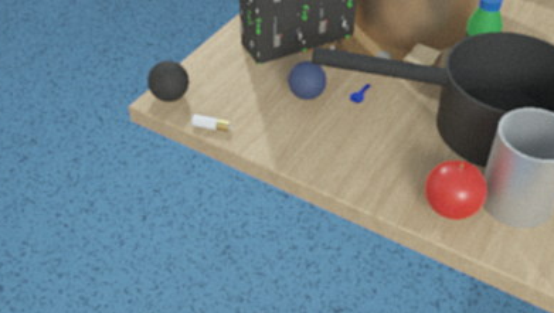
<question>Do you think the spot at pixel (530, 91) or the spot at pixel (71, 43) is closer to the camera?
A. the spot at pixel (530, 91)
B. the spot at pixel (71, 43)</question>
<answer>A</answer>
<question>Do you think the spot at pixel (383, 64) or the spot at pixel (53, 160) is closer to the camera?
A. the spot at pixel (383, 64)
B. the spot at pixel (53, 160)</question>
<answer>A</answer>
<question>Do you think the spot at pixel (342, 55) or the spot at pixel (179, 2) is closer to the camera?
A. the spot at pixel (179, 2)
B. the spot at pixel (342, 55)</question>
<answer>B</answer>
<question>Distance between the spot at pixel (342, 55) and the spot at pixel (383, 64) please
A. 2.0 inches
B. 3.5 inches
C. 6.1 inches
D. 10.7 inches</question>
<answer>A</answer>
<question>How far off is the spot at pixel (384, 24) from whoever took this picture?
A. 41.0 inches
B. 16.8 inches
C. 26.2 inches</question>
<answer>A</answer>
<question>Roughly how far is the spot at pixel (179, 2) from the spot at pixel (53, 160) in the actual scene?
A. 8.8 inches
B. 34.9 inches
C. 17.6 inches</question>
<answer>B</answer>
